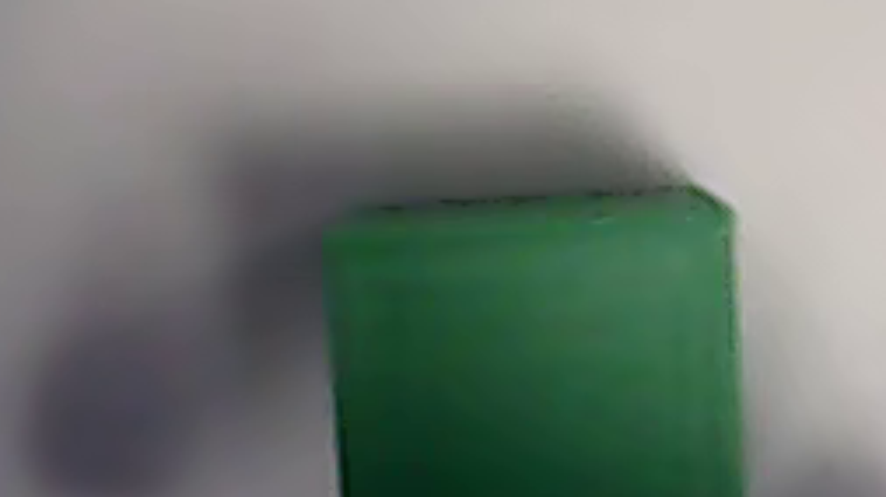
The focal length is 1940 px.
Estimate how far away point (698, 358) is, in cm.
10.0
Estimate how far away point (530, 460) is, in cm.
10.0
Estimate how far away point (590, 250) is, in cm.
10.0
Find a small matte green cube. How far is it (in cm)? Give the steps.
Position in the image: (534, 355)
Edges: (336, 427), (742, 400)
Size in the image = sqrt((742 - 336)^2 + (427 - 400)^2) = 407 px
Actual size: about 2.1 cm
Distance = focal length * actual size / size in the image = 1940 * 2.1 / 407 = 10.0 cm
